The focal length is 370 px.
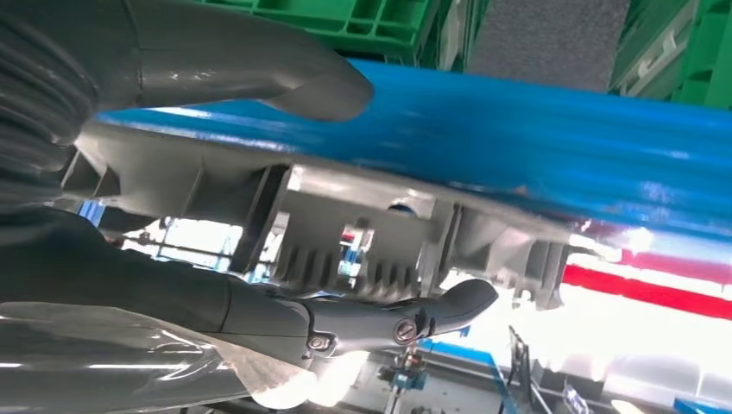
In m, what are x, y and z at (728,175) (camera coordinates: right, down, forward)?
(0.133, -0.013, 0.135)

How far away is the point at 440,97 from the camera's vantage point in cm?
14.0

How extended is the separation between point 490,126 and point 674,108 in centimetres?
6.6

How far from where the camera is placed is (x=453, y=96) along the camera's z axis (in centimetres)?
13.9

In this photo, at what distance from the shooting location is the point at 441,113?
14.1cm

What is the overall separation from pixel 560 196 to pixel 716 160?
0.182ft

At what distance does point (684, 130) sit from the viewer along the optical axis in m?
0.134

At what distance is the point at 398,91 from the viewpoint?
14.1 centimetres

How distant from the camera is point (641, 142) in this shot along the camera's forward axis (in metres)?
0.136

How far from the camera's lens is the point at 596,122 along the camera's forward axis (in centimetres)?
13.7

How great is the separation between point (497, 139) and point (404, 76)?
0.043m

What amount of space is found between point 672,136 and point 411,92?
0.097m

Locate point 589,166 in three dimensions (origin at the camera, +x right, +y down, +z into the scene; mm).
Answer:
(85, -17, 140)

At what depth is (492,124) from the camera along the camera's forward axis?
0.141 metres

